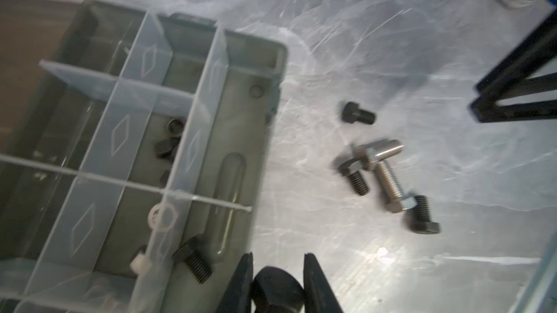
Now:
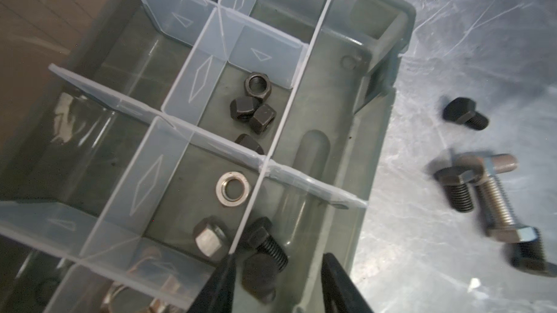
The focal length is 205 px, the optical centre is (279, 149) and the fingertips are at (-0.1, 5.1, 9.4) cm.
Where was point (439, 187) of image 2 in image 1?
[344, 178]
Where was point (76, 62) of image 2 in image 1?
[16, 140]
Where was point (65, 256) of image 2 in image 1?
[12, 296]
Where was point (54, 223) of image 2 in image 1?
[10, 274]
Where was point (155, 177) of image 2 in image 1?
[91, 221]
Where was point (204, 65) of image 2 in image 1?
[120, 124]
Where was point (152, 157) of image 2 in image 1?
[82, 207]
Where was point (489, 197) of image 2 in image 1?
[383, 178]
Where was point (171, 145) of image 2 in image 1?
[103, 193]
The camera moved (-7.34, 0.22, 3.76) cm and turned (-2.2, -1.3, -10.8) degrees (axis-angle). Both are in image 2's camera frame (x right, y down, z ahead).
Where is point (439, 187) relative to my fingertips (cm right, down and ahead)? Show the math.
Match in image 1: (344, 178)
Lens distortion: small
Without the rotation = (344, 178) rotated by (2.2, 1.3, 10.8) degrees = (343, 182)
Parallax in x = 343 - 439 = -96 px
Pixels from centre = 343 - 279 = 64 px
Depth = (focal length · move right - pixels from centre · move ahead) / parallax = (205 · (-7.34) - 64 · 3.76) / (-96) = (-1504.7 - 240.64) / (-96) = -1745.34 / (-96) = 18.2 cm
Right of the camera ≈ 14.3 cm
Down from the camera ≈ 3.2 cm
Offset = (right, down, depth) - fingertips = (14.3, 3.2, 18.2) - (-0.1, 5.1, 9.4) = (14.4, -1.9, 8.8) cm
Is that point where the fingertips would close? no
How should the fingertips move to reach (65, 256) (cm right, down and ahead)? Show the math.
Match in image 1: (12, 296)
Lens distortion: small
Without the rotation = (12, 296) rotated by (2.2, 1.3, 10.8) degrees = (9, 231)
Parallax in x = 9 - 65 = -56 px
Pixels from centre = 9 - 279 = -270 px
Depth = (focal length · move right - pixels from centre · move ahead) / parallax = (205 · (-7.34) - (-270) · 3.76) / (-56) = (-1504.7 - (-1015.2)) / (-56) = -489.5 / (-56) = 8.7 cm
Right of the camera ≈ -9.1 cm
Down from the camera ≈ 4.3 cm
Offset = (right, down, depth) - fingertips = (-9.1, 4.3, 8.7) - (-0.1, 5.1, 9.4) = (-9.0, -0.8, -0.7) cm
Is that point where the fingertips would close? no
